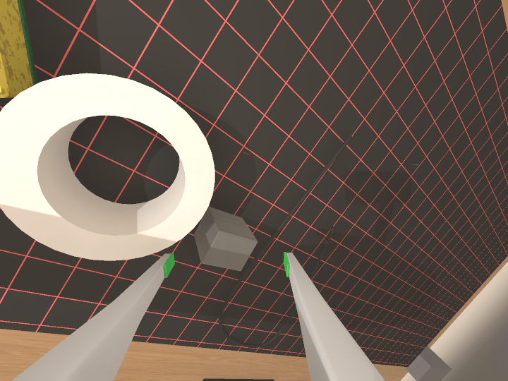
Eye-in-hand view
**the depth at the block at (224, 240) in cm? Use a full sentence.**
The block at (224, 240) lies at roughly 18.2 cm from the camera.

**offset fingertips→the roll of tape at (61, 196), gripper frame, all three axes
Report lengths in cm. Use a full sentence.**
The arm brings its fingertips to the roll of tape at (61, 196) by translating the gripper 10.2 cm left, 5.0 cm up and 1.0 cm back.

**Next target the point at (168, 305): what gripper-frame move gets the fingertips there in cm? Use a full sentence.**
The fingertips will meet the point at (168, 305) after a gripper-frame move of 7.4 cm left, 9.6 cm down and 5.8 cm forward.

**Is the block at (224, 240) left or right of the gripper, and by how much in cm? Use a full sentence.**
Taken left-right from the claw, the block at (224, 240) is located 0.6 cm left.

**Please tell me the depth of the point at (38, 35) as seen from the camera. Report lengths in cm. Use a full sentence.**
Relative to the camera, the point at (38, 35) sits at a depth of 13.3 cm.

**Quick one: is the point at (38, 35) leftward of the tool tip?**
yes

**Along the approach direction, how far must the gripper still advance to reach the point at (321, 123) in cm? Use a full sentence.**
The approach-axis offset between the TCP and the point at (321, 123) is 9.4 cm.

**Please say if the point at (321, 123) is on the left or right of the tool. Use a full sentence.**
With respect to the fingers, the point at (321, 123) is located on the right.

